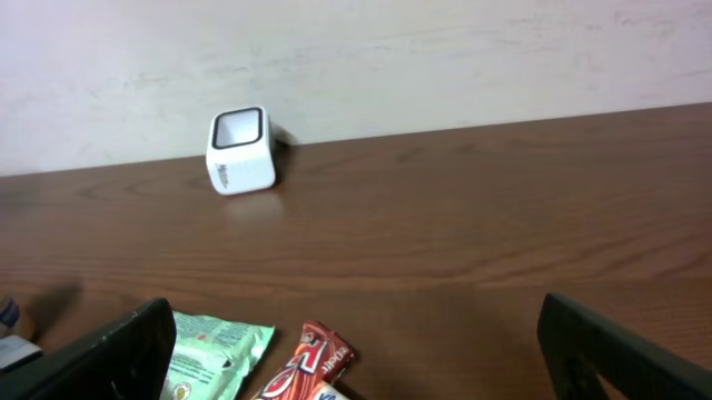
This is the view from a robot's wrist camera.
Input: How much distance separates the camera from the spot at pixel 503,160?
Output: 18.4in
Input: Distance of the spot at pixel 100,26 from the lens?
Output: 21.7in
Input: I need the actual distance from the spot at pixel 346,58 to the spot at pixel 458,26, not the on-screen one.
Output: 6.5in
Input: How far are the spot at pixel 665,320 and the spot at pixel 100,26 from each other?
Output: 30.0in
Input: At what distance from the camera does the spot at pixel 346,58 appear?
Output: 21.3in
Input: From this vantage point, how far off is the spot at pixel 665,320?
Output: 9.8in
